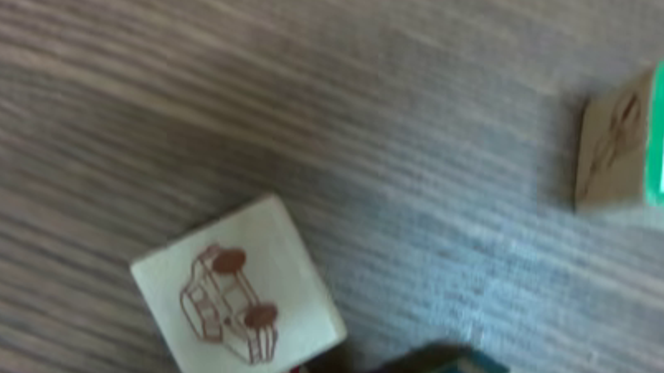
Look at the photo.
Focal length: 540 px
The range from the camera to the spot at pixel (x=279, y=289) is 10 cm.
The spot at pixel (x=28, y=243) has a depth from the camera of 13 cm.
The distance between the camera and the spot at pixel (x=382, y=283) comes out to 13 cm.
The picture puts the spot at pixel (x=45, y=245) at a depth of 13 cm.
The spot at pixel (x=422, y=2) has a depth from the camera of 14 cm.
